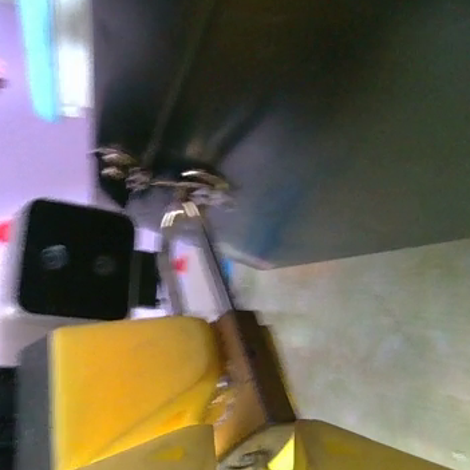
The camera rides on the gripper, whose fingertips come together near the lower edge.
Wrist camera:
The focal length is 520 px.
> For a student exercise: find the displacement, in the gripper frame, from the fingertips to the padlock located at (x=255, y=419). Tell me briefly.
0.000 metres right, 0.006 metres up and 0.001 metres forward.
